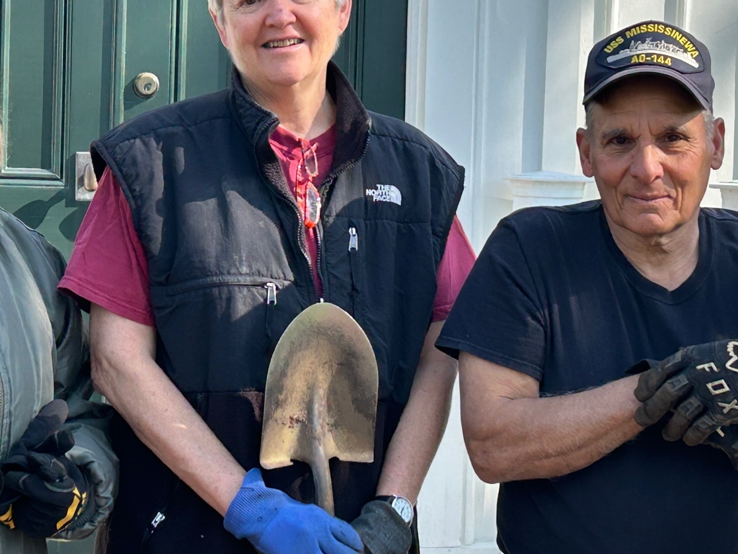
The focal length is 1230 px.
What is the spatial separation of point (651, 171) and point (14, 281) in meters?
1.03

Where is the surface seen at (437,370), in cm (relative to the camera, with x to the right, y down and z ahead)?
(12, 16, 214)

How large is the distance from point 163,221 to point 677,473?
0.88 metres

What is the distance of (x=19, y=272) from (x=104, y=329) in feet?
0.58

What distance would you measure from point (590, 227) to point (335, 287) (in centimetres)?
43

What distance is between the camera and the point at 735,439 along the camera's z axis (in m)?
1.74

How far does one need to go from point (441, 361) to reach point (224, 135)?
0.54 meters

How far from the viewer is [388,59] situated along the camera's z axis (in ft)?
13.5

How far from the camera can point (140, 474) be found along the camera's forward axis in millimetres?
2054

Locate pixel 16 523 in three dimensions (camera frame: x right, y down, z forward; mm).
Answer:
(-547, 383, 1896)

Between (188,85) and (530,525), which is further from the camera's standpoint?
(188,85)

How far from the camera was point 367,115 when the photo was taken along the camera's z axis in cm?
215

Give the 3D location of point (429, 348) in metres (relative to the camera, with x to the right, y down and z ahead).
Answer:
(0.10, 0.12, 2.16)

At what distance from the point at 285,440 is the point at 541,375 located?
0.43 metres

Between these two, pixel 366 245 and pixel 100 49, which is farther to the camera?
pixel 100 49

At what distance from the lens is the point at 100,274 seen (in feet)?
6.60

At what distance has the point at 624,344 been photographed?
1.85 metres

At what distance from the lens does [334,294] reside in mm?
2054

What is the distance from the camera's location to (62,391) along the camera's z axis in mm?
2137

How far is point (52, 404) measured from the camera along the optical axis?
1953 mm

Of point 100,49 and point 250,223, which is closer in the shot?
point 250,223
